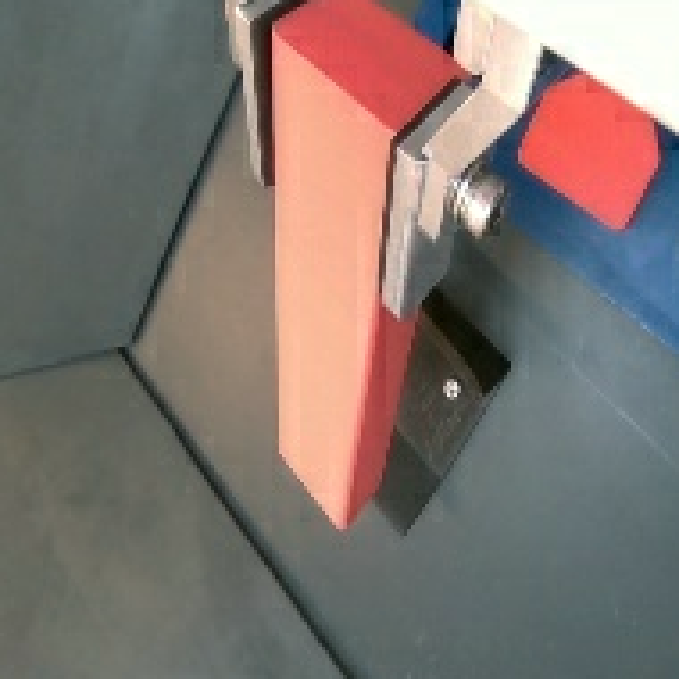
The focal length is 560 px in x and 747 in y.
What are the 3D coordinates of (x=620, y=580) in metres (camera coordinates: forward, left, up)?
(0.349, -0.172, -0.111)

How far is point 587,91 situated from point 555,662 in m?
0.274

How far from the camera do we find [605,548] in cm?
35.1

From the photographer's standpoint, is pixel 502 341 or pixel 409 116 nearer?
pixel 409 116

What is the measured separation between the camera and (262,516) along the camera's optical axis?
474mm

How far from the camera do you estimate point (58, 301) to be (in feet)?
1.622

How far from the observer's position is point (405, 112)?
4.42 inches

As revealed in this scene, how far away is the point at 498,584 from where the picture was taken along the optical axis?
38.5 cm

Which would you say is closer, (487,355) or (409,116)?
(409,116)

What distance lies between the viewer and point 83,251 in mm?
478

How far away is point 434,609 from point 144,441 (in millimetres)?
271

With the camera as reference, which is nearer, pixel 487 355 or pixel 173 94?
pixel 487 355

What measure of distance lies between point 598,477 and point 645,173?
0.165 meters

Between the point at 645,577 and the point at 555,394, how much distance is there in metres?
0.095

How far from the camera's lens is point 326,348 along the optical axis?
171 millimetres

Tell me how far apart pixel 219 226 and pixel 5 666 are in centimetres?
31.2

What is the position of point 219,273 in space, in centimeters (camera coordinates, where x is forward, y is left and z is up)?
(47.2, 10.2, 4.2)

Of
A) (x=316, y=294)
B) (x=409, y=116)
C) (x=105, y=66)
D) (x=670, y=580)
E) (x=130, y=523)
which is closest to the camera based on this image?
(x=409, y=116)

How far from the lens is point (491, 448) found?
0.379 metres

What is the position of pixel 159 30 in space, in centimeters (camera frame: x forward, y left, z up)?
(41.5, 13.8, 17.7)

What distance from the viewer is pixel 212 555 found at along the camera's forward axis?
46.4 centimetres

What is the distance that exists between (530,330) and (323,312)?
0.234 m

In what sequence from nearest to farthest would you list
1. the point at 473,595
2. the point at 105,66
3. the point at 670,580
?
the point at 670,580 < the point at 473,595 < the point at 105,66
